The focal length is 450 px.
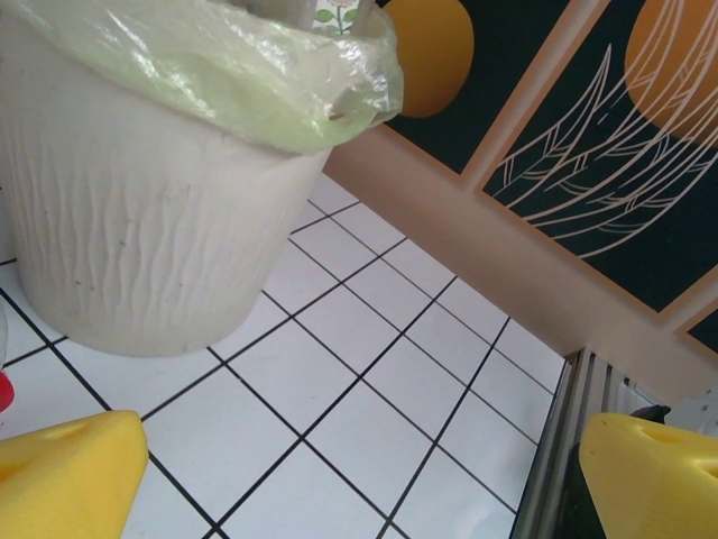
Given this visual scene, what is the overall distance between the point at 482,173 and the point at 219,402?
1.678 ft

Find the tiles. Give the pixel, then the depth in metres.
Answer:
[359,483], 0.384 metres

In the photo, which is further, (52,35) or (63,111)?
(63,111)

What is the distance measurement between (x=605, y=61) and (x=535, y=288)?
1.084ft

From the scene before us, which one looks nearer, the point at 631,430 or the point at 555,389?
the point at 631,430

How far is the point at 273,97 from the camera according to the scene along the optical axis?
22.9 centimetres

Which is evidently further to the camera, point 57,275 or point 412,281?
point 412,281

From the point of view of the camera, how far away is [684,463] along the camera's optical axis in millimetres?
69

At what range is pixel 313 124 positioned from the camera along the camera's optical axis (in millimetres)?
248

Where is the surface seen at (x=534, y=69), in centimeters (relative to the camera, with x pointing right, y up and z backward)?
(24.2, 27.6, -60.0)

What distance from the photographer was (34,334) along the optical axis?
1.185 feet

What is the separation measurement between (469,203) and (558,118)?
17.6 centimetres

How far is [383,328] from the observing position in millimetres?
538

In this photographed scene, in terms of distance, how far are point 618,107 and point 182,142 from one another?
22.03 inches

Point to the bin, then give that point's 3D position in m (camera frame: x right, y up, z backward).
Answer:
[146,225], at (-0.133, 0.030, -0.279)

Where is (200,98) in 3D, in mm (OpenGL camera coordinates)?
(-78, 87, -220)

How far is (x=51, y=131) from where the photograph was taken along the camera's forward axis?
0.233 metres

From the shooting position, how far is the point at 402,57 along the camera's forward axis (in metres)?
0.686

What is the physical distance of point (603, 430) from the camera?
0.287 feet
